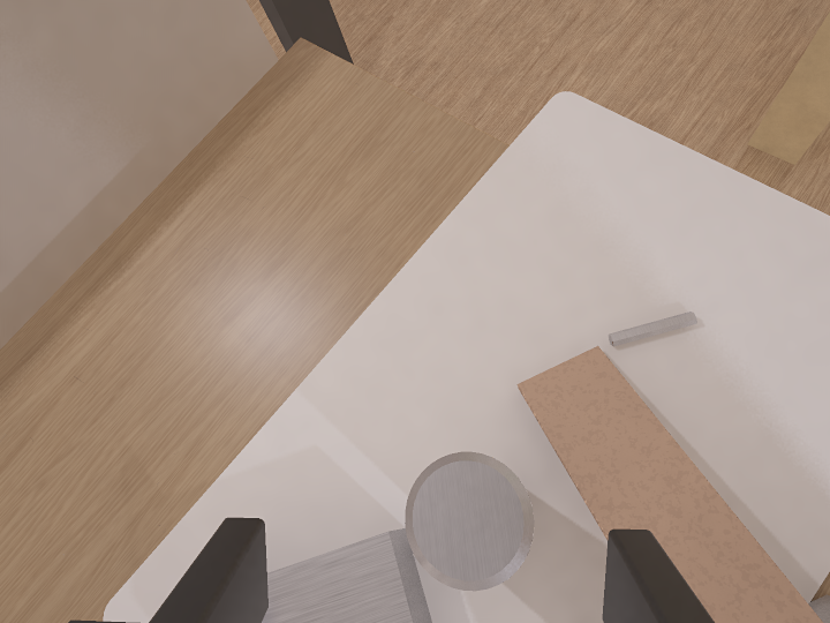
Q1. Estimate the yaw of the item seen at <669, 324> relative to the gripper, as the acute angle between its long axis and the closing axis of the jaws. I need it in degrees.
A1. 15

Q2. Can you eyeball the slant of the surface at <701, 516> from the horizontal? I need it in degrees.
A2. 25

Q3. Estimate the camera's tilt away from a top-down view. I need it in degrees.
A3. 23

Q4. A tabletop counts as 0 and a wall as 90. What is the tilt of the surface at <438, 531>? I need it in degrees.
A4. 0

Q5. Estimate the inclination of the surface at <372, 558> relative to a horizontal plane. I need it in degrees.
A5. 0

